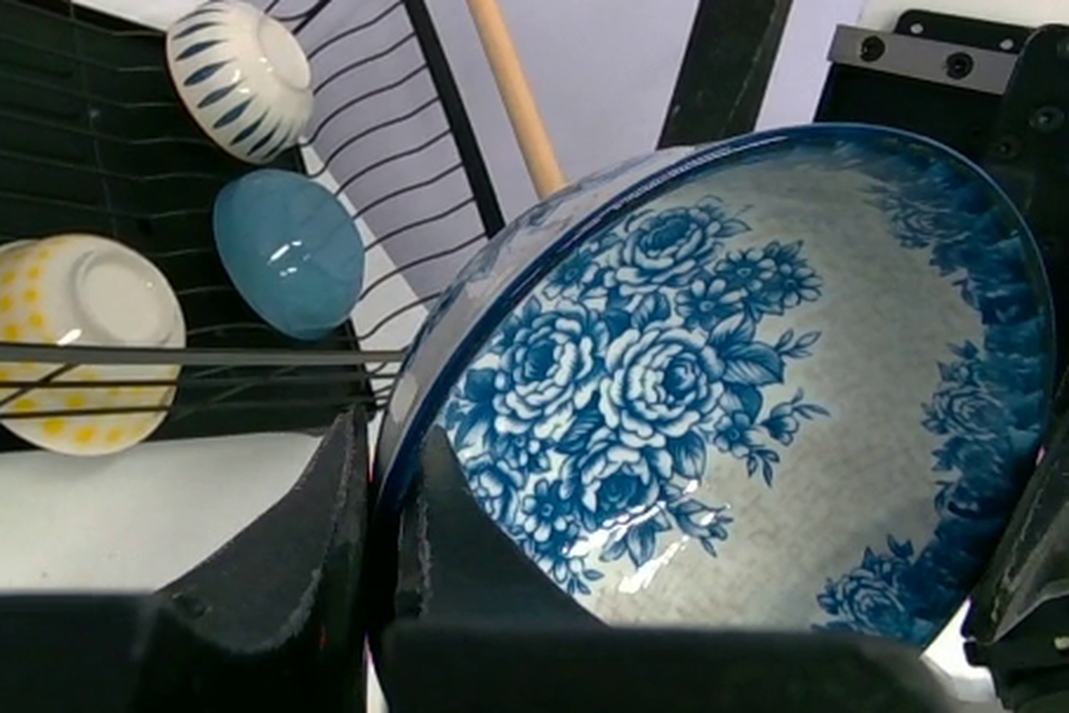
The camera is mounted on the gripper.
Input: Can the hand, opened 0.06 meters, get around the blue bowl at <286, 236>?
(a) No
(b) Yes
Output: a
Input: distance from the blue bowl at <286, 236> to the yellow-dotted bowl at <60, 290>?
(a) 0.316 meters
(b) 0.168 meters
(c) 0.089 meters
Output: b
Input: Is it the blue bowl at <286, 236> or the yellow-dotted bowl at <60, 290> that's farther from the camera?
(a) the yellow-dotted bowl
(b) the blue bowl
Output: b
